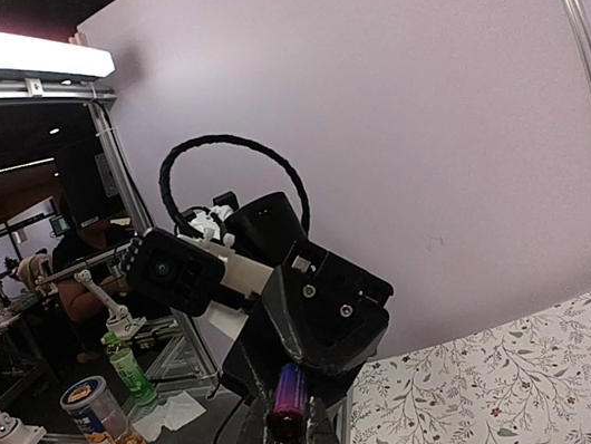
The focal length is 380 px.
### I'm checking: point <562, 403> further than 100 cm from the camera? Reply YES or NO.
NO

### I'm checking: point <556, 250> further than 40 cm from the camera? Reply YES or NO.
YES

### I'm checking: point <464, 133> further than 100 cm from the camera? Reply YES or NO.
NO

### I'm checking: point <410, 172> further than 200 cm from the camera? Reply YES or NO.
NO

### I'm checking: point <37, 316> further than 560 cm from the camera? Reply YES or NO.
NO

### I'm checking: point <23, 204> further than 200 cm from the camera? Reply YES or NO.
YES

